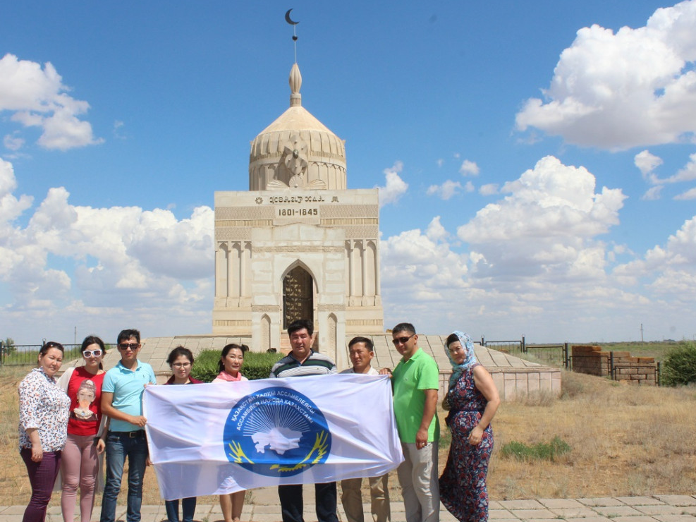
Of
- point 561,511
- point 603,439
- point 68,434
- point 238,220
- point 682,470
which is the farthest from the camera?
point 238,220

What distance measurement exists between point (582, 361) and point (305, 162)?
12.8 meters

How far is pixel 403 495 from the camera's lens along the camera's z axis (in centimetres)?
607

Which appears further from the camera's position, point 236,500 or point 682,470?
point 682,470

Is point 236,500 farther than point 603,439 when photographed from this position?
No

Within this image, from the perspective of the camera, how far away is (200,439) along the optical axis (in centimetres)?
606

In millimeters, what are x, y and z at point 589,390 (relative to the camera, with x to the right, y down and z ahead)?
(6365, 3408, 18723)

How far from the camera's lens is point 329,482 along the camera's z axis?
6.05 meters

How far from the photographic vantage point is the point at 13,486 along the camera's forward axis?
8932mm

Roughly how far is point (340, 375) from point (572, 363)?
22.4 metres

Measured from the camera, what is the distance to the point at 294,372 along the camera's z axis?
242 inches

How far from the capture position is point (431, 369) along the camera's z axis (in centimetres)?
582

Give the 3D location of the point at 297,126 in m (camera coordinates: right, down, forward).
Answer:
(-2.45, -6.54, 34.00)

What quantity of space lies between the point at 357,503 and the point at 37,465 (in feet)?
8.79

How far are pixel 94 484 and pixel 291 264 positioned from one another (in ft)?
39.5

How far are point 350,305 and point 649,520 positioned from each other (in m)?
21.5

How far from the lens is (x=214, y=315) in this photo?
27.0 metres

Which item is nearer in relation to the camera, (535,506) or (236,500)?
(236,500)

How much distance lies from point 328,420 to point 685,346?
20292mm

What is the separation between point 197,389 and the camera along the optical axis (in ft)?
20.0

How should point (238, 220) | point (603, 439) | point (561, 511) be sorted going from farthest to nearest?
point (238, 220) > point (603, 439) > point (561, 511)

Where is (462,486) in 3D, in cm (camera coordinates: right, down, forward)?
(95, 189, 591)

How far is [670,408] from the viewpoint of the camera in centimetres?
1537
